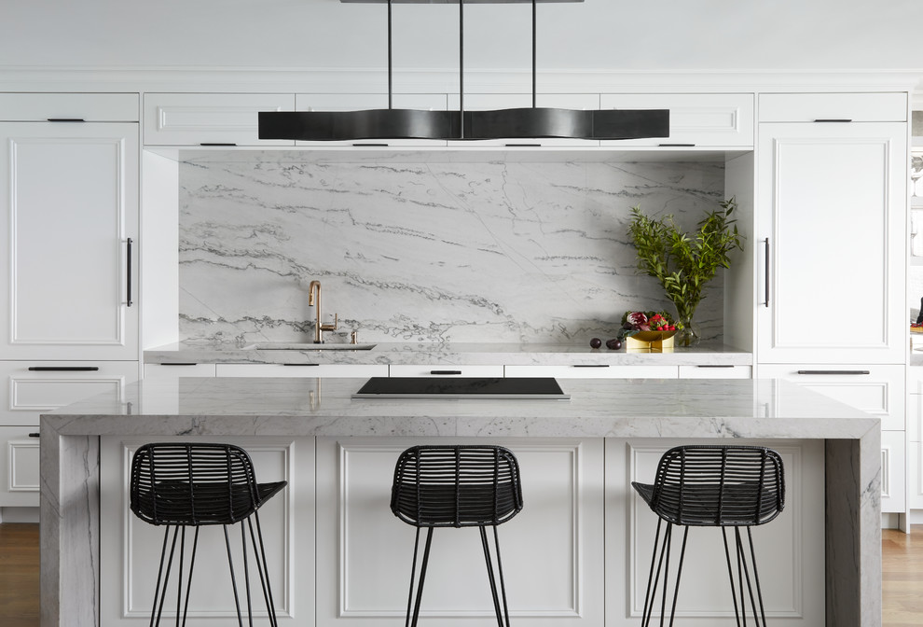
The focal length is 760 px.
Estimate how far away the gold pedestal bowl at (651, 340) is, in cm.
418.8
